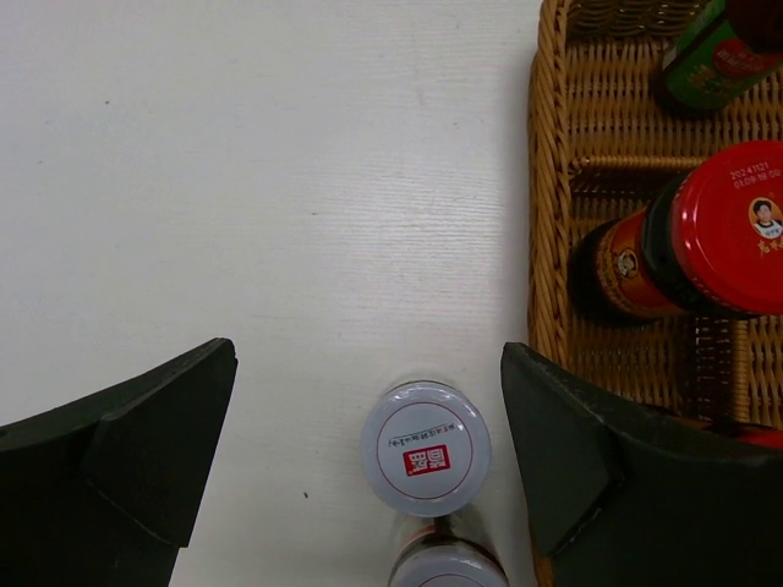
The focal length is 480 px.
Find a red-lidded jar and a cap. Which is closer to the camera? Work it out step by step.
Red-lidded jar: pixel (700, 251), depth ≈ 17.5 cm
Cap: pixel (425, 437), depth ≈ 22.2 cm
Depths: 17.5 < 22.2
Answer: red-lidded jar
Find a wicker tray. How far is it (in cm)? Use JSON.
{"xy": [604, 147], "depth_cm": 31.8}
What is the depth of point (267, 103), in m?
0.35
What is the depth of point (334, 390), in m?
0.32
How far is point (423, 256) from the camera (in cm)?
32.6
